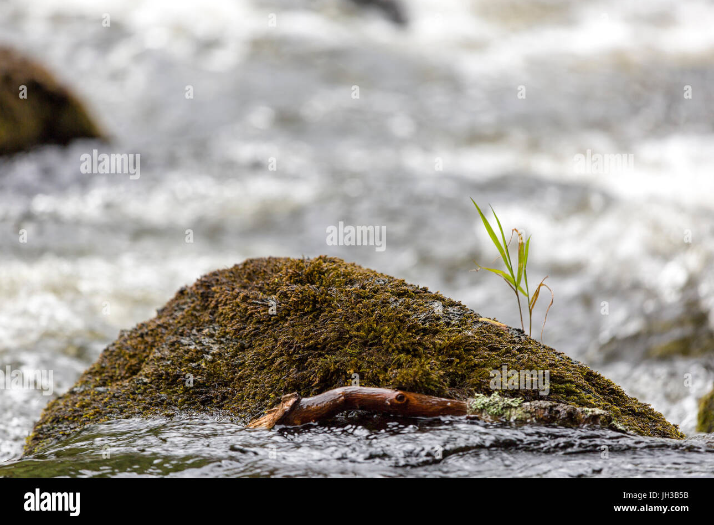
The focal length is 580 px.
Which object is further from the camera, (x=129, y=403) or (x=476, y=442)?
(x=129, y=403)

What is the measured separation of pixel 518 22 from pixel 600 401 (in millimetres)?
22616

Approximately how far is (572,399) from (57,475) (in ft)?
7.46

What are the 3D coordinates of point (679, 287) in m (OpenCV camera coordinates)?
(4.06, 0.32, 7.26)

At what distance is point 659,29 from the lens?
2063 centimetres

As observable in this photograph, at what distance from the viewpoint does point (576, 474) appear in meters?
2.22

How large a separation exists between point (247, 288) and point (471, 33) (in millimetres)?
20903

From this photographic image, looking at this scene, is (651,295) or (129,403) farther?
(651,295)

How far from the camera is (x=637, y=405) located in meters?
2.96

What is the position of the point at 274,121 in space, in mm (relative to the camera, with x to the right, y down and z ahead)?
(-2235, -3829, 15614)

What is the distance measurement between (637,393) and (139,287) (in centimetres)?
618

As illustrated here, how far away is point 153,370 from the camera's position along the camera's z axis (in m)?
3.26

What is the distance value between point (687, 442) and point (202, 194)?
10.4 metres

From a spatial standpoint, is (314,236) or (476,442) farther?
(314,236)

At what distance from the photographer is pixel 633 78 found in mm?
17794

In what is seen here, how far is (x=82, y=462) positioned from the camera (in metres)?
2.50

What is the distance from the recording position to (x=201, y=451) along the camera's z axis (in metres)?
2.50

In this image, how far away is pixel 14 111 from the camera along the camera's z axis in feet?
36.6

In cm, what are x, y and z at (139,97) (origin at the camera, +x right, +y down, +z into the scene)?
(-643, -490, 1708)

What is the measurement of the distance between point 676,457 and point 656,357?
4.41 m

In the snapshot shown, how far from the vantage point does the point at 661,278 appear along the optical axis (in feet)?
25.0
